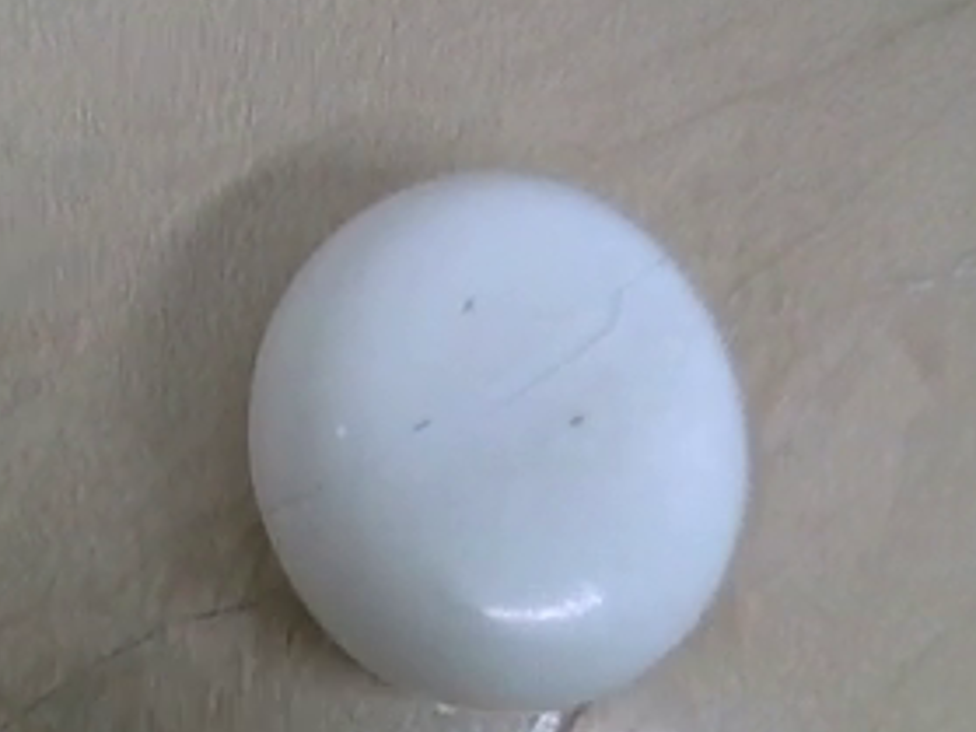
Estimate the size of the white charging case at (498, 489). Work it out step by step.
Physical size ≈ 4.8 cm
Edges: (498, 173), (498, 709)
Apparent size = 709 − 173 = 536 px
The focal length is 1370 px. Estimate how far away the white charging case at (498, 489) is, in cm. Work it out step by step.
Depth = focal length × physical size ÷ apparent size = 1370 × 4.8 ÷ 536 = 12.3 cm
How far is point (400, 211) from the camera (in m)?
0.122
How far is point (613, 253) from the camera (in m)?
0.125
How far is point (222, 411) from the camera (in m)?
0.127
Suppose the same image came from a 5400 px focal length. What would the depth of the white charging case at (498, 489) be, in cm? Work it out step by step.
Depth = focal length × physical size ÷ apparent size = 5400 × 4.8 ÷ 536 = 48.4 cm
